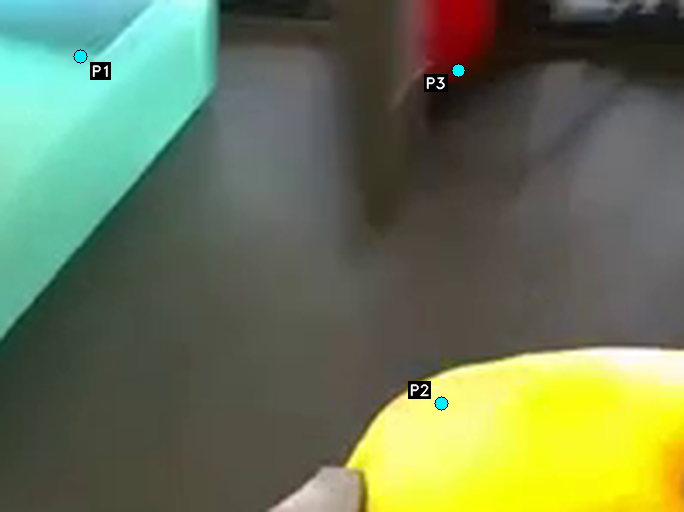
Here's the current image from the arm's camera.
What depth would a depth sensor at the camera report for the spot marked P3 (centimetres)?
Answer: ~52.2 centimetres
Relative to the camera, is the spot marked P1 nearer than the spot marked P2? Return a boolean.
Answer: false
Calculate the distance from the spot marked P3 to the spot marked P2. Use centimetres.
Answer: ~43.3 centimetres
